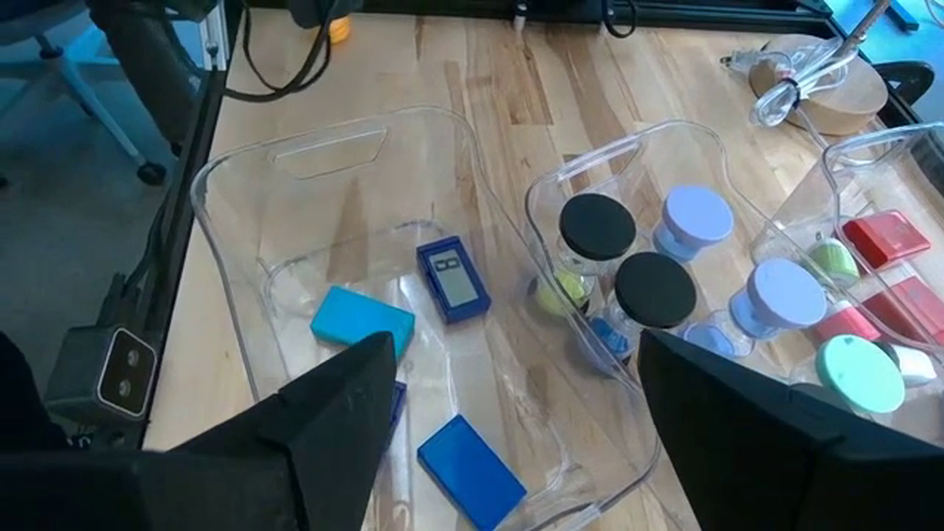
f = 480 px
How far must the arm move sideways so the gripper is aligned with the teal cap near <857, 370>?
194 mm to the right
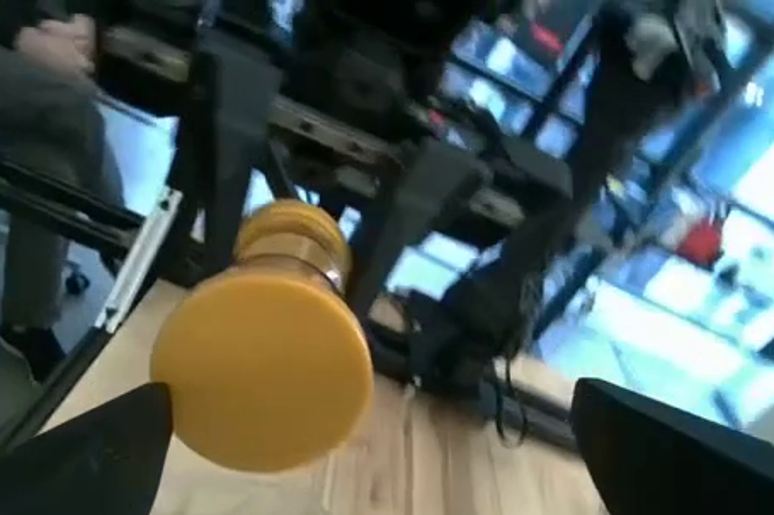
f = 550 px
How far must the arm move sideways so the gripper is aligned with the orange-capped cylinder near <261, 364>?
22 mm to the left
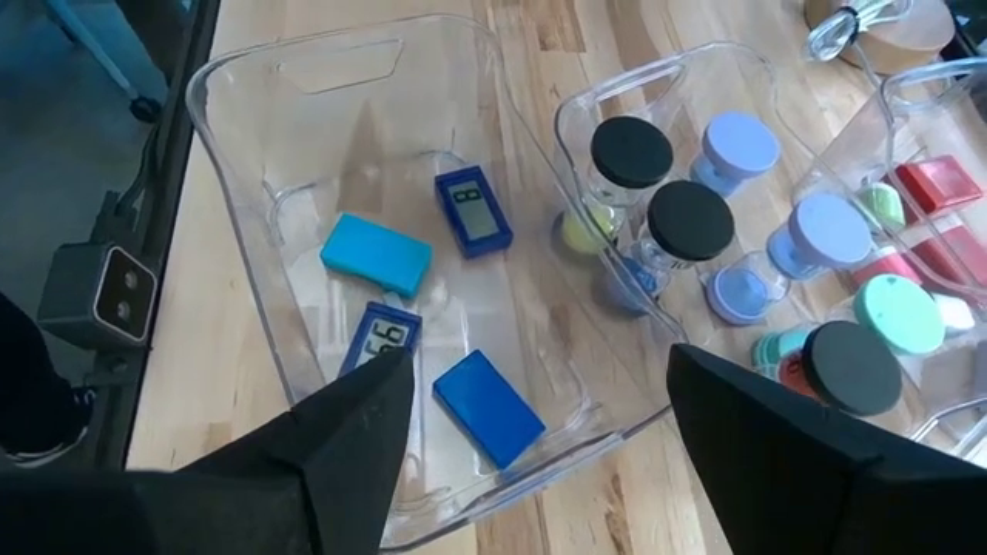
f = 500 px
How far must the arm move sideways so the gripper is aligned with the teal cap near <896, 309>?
193 mm to the right
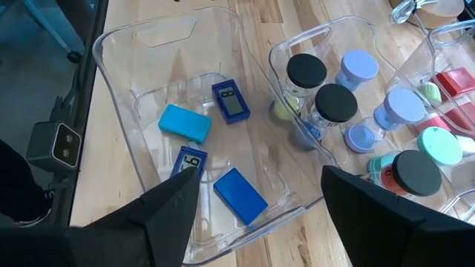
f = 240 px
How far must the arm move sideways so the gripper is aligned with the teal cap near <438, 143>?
197 mm to the right
